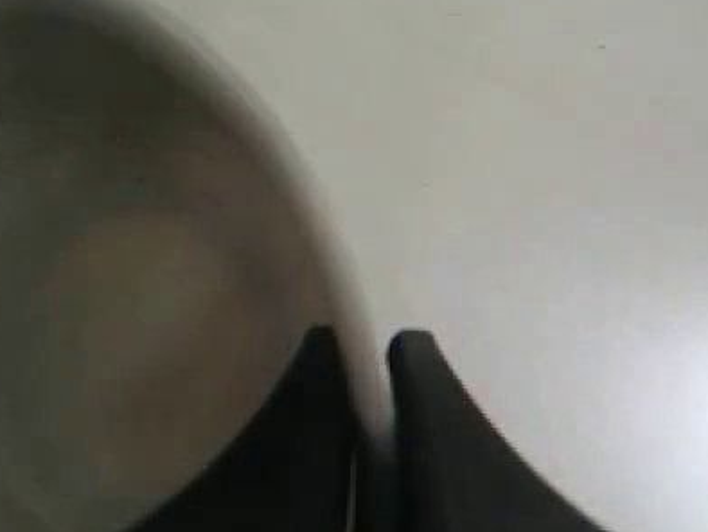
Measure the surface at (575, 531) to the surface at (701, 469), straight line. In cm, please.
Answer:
38.0 centimetres.
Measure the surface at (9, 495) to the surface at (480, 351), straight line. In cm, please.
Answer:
20.1 centimetres.
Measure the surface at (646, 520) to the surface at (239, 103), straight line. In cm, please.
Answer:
26.6 centimetres.
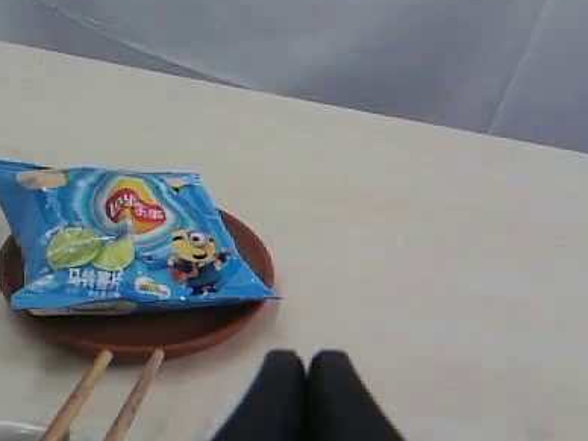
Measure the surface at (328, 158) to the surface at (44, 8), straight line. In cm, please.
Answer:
49.6 centimetres.
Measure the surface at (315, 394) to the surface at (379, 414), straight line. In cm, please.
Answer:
1.0 centimetres.
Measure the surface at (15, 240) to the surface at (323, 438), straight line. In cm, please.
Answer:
37.0 centimetres.
